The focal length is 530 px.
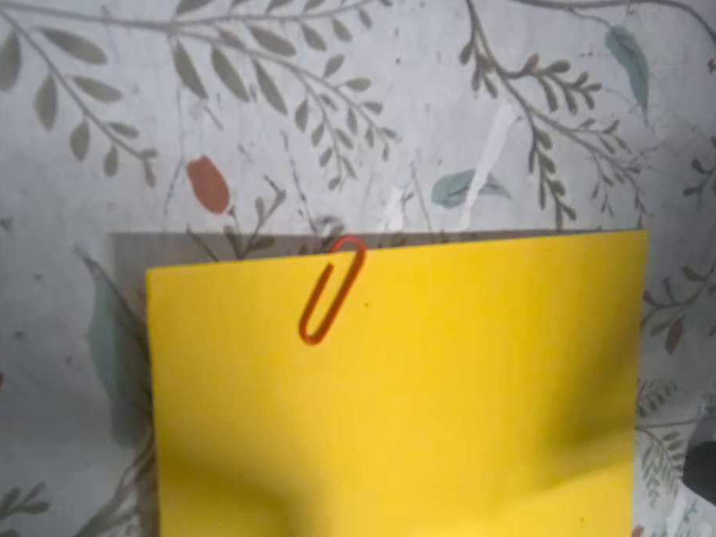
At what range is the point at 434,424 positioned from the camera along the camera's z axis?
125 mm

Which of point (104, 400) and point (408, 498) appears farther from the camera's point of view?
point (408, 498)

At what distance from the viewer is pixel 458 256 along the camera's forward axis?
0.126 meters

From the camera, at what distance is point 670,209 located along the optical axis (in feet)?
0.585

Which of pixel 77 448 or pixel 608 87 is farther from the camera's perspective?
pixel 608 87

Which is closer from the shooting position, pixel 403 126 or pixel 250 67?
pixel 250 67

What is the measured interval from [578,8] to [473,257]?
0.210ft

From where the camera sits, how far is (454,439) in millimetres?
129

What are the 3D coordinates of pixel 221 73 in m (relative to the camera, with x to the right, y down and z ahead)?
(-0.024, -0.031, 0.092)

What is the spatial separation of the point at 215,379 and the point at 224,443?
0.47 inches

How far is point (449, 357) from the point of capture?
0.126 metres

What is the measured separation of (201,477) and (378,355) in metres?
0.044

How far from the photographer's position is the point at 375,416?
0.375 ft

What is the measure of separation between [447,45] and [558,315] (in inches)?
2.75

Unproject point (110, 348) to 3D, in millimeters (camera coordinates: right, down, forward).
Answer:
(-41, 13, 81)

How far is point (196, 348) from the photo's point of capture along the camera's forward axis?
3.51 inches

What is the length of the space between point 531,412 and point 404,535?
0.154 feet

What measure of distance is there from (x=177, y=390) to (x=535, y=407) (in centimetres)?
9.7

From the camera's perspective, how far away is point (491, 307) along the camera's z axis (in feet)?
0.439

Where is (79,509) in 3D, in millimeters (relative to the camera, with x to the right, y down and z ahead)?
(-47, 38, 79)

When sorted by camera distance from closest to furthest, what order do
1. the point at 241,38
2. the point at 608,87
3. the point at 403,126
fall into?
the point at 241,38, the point at 403,126, the point at 608,87

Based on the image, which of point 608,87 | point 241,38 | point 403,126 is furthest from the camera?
point 608,87

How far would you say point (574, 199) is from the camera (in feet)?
0.497
